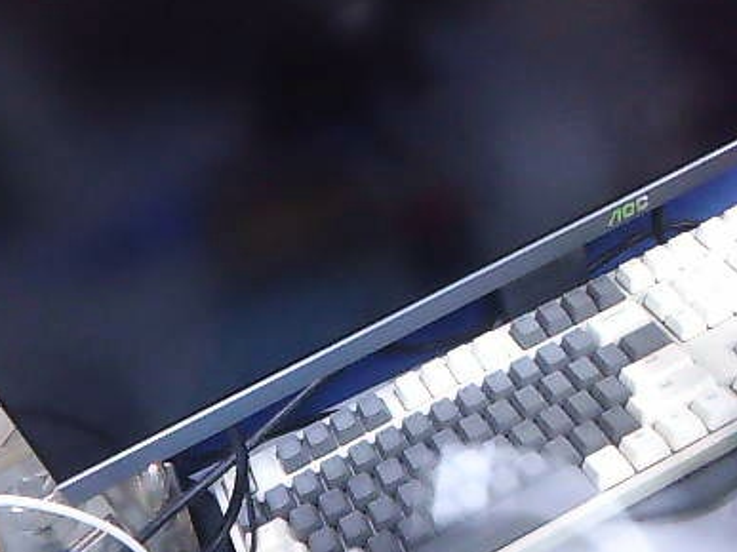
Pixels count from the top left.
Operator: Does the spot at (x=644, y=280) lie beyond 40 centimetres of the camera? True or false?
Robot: true
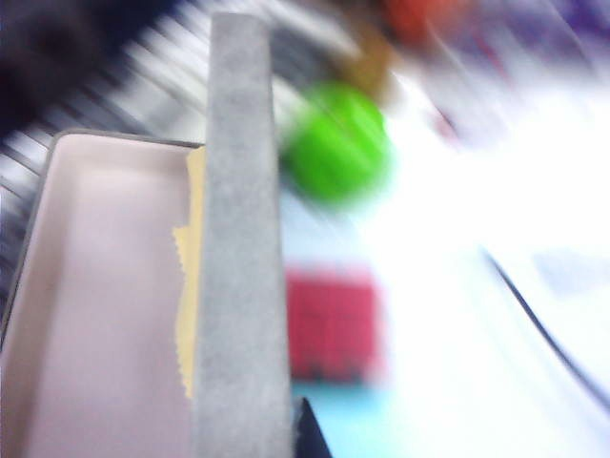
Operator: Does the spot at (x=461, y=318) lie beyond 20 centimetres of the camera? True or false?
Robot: true
